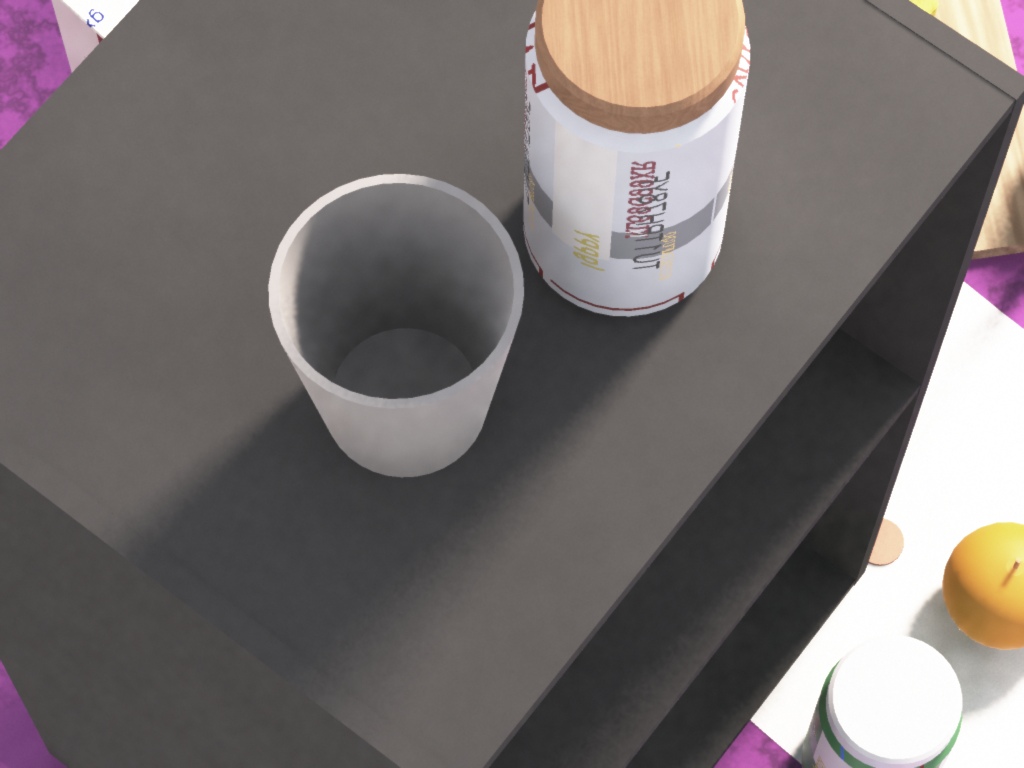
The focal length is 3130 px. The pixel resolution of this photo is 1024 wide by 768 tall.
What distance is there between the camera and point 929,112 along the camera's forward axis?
3.463ft

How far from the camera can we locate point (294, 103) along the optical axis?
1056 mm

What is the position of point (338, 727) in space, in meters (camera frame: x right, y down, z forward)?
(-0.055, 0.108, 0.986)

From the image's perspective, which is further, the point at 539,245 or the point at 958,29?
the point at 958,29

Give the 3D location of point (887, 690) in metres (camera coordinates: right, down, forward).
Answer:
(0.169, 0.138, 1.409)

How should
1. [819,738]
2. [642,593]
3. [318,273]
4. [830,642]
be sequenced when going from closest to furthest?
[318,273] → [642,593] → [819,738] → [830,642]

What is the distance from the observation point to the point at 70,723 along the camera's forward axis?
4.543 feet

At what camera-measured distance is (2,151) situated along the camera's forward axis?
105.0 centimetres

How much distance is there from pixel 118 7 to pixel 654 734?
16.96 inches

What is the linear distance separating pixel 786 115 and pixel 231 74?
18.8cm

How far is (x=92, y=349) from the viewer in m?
1.02

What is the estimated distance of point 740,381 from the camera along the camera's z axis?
1.02 meters

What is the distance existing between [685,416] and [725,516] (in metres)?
0.27

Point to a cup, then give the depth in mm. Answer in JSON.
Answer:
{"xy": [398, 317], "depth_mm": 1015}

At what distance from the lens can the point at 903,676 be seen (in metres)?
1.41

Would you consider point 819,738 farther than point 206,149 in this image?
Yes

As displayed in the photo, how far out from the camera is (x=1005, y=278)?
1.61 meters

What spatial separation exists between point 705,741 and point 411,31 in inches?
21.55
